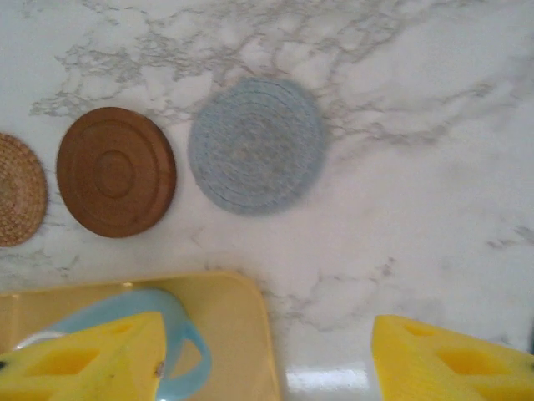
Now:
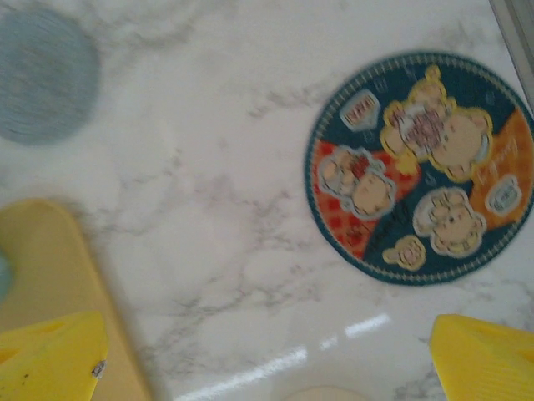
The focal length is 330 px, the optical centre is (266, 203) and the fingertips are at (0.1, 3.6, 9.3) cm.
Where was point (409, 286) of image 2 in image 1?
out of view
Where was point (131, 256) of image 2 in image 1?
[309, 348]
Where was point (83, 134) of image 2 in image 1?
[292, 216]
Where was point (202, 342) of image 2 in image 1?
out of view
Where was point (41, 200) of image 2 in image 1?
[233, 270]
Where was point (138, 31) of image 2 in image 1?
[383, 123]
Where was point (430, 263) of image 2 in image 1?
out of view
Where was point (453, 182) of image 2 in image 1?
out of view
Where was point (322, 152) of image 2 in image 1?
out of view
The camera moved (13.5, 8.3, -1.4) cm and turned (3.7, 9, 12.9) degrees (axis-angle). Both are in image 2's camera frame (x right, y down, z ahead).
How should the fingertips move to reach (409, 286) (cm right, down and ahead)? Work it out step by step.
Match in image 1: out of view, so can't triangulate
Estimated depth ≈ 26.5 cm
Right of the camera = (x - centre x) * depth / focal length = (409 - 266) * 26.5 / 330 = 11.5 cm
Down from the camera = (y - centre y) * depth / focal length = (286 - 203) * 26.5 / 330 = 6.7 cm
From the fingertips = (right, down, depth) - fingertips = (11.5, 6.7, 26.5) - (0.1, 3.6, 9.3) = (11.4, 3.1, 17.2) cm
Is that point where the fingertips would close? no
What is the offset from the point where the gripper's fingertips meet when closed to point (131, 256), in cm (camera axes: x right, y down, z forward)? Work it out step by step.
Match in image 1: (309, 348)
Lens distortion: small
With the camera's turn undone = (309, 348) rotated by (-3.7, -9, -12.9) degrees = (292, 364)
Shift in x = 292 - 131 = 161 px
Pixels from centre = 292 - 266 = 26 px
Depth = (focal length * move right - pixels from centre * move ahead) / shift = (330 * 13.5 - 26 * (-1.4)) / 161 = (4455 - (-36.4)) / 161 = 4491.4 / 161 = 27.9 cm
Right of the camera = (x - centre x) * depth / focal length = (131 - 266) * 27.9 / 330 = -11.4 cm
Down from the camera = (y - centre y) * depth / focal length = (256 - 203) * 27.9 / 330 = 4.5 cm
From the fingertips = (right, down, depth) - fingertips = (-11.4, 4.5, 27.9) - (0.1, 3.6, 9.3) = (-11.5, 0.9, 18.6) cm
Is that point where the fingertips would close? no
